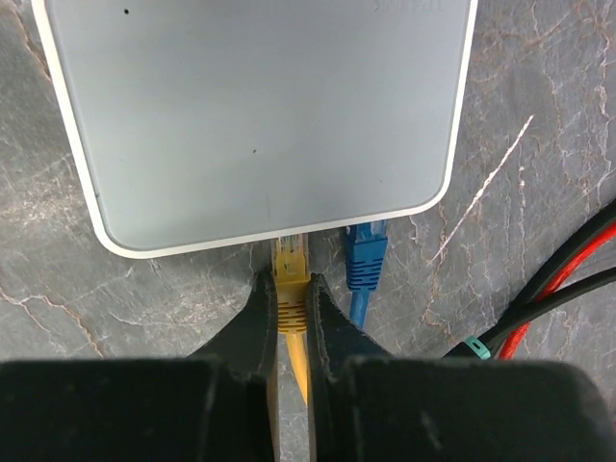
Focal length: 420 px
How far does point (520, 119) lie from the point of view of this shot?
Roughly 15.7 centimeters
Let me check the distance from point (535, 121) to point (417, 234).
Roughly 6.2 centimeters
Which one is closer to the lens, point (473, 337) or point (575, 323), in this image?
Point (473, 337)
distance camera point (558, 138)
Roughly 16.7 centimeters
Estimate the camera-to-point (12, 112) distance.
Roughly 10.5 centimeters
